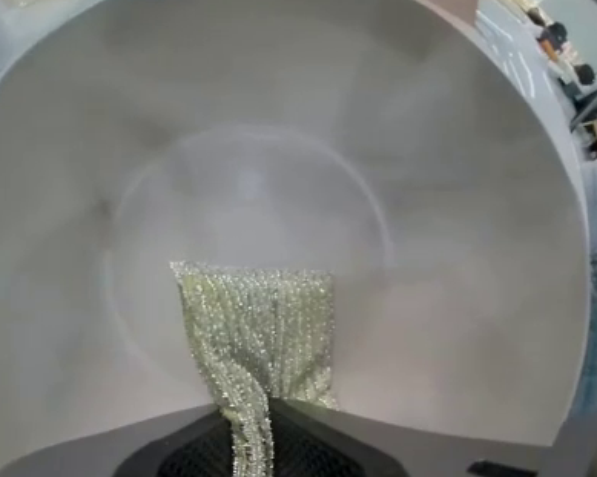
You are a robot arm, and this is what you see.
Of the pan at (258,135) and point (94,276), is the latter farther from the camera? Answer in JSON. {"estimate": false}
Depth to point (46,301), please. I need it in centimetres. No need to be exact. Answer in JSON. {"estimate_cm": 9}
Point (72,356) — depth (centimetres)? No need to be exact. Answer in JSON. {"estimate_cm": 9}
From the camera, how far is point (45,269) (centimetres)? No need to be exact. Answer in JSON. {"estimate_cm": 9}
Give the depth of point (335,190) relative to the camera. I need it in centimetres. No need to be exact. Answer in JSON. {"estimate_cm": 16}
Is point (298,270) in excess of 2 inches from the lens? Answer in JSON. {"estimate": true}
